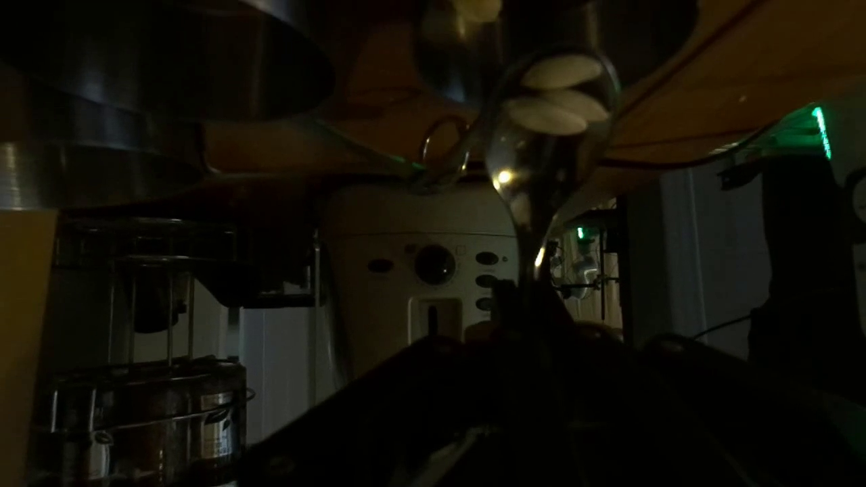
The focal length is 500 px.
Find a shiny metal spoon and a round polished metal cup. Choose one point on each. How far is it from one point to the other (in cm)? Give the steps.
Shiny metal spoon: pixel (539, 163), depth ~ 13.7 cm
Round polished metal cup: pixel (191, 59), depth ~ 13.2 cm
Difference in the image plane ~ 9.7 cm
Depth difference = 13.7 - 13.2 = 0.5 cm
Total distance = sqrt(difference in the image plane**2 + depth difference**2) = sqrt(9.7**2 + 0.5**2) = 9.7 cm
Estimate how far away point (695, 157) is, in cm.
28.7
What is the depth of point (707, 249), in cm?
205.1
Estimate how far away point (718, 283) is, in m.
2.020
